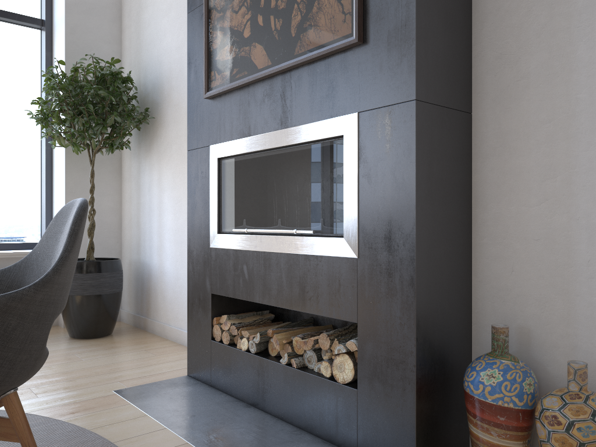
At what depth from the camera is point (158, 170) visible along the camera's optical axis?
377 centimetres

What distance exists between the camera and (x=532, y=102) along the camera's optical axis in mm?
1655

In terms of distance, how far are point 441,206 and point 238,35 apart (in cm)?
128

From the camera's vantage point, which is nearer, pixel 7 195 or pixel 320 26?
pixel 320 26

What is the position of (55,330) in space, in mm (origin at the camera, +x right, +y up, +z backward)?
(-1836, -813, -3909)

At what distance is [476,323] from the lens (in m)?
1.81

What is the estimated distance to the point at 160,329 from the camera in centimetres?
372

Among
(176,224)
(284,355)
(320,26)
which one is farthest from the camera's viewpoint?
(176,224)

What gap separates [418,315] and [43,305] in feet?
3.52

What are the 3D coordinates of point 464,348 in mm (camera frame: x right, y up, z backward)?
(579, -434, -1793)

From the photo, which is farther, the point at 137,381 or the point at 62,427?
the point at 137,381

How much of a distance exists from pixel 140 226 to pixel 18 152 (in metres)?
1.24

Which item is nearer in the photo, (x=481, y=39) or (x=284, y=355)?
(x=481, y=39)

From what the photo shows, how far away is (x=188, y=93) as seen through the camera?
9.04 feet

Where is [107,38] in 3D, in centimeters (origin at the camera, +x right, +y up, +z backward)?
(-156, 152, -424)

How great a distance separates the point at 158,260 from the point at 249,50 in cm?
199

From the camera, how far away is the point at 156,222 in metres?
3.79

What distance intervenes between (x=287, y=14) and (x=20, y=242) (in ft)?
10.6

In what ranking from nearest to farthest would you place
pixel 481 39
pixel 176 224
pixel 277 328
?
pixel 481 39, pixel 277 328, pixel 176 224

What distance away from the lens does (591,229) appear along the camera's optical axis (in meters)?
1.52

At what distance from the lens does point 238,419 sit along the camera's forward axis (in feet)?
7.04

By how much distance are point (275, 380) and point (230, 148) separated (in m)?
1.07

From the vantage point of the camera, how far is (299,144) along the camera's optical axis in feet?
6.80
